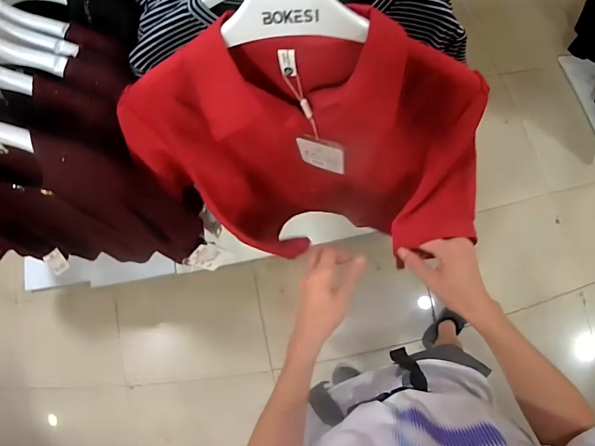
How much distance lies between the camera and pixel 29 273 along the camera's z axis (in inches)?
63.52

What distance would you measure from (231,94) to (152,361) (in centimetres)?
139.8

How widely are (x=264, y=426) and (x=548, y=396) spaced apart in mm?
331

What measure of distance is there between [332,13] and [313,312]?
31.9cm

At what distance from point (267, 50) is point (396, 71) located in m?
0.130

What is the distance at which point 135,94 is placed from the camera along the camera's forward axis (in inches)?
15.90

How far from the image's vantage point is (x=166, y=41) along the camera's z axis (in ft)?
1.405

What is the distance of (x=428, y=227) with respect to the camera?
19.05 inches

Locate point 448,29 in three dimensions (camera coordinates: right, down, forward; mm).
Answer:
(176, -229, 435)

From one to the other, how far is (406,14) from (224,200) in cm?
36.5

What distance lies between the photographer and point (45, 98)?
425 millimetres

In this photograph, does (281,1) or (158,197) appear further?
(158,197)

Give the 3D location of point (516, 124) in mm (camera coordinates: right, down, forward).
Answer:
(1056, -470, 1790)

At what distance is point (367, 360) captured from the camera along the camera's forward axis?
1391 millimetres

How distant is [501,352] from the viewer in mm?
415

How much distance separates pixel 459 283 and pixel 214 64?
13.60 inches

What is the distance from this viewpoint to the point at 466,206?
49.0 cm

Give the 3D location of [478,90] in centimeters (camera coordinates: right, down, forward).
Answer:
(18.7, -13.7, 39.2)

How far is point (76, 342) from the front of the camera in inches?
60.43
